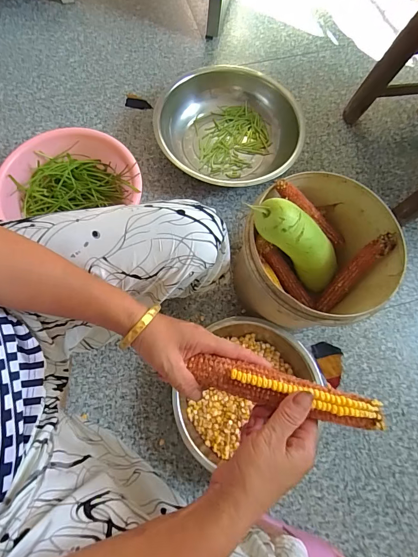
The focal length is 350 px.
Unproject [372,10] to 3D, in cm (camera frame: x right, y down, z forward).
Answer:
(59.4, -98.5, 120.9)

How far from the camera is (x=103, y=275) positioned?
372mm

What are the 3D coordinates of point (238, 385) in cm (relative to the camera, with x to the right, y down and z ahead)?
(2.6, 9.9, 35.9)

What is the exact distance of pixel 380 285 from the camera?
2.117 ft

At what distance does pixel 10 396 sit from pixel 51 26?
119.1 centimetres

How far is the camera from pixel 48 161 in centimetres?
81.0

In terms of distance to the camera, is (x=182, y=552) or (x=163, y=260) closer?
(x=182, y=552)

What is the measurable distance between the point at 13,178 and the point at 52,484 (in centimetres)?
67.0

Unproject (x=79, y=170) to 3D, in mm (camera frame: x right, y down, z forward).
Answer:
(-325, -274, 818)

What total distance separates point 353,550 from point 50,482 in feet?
2.027

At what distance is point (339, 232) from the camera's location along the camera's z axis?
2.445 ft

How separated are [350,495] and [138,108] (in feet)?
3.398

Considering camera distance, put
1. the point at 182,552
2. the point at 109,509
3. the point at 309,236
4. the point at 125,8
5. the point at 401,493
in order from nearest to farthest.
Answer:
1. the point at 182,552
2. the point at 109,509
3. the point at 309,236
4. the point at 401,493
5. the point at 125,8

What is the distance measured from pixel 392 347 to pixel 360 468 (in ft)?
0.835

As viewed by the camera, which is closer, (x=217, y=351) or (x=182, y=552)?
(x=182, y=552)

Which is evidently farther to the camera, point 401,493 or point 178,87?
point 178,87

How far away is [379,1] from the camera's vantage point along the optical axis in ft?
4.047

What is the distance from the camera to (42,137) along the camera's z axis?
77.0cm

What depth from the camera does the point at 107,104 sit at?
0.947 metres

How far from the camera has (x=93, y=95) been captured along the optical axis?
947 mm

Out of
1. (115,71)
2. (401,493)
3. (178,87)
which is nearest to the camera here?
(401,493)

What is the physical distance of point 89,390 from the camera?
738mm

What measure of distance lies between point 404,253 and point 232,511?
0.490 m
